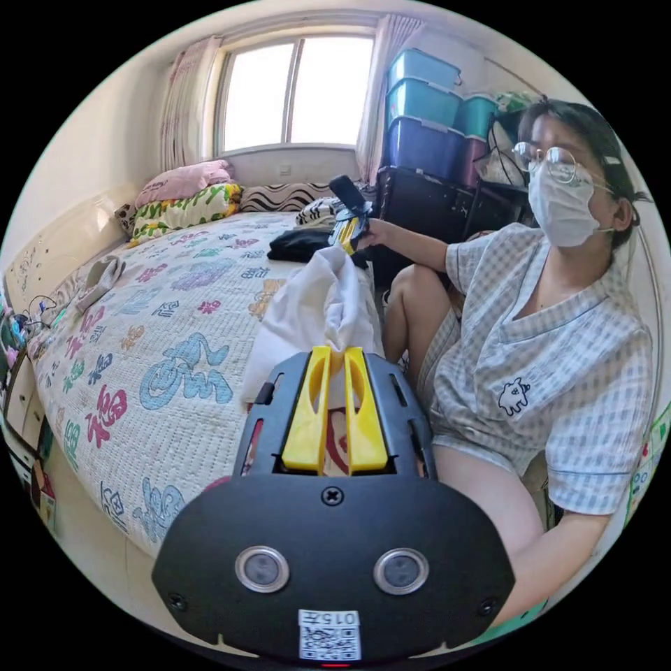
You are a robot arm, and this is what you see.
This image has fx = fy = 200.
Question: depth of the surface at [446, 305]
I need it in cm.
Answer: Roughly 54.7 cm from the viewpoint.

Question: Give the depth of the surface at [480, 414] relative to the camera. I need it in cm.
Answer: About 33.6 cm.

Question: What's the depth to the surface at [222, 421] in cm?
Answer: It's roughly 21.1 cm from the lens.

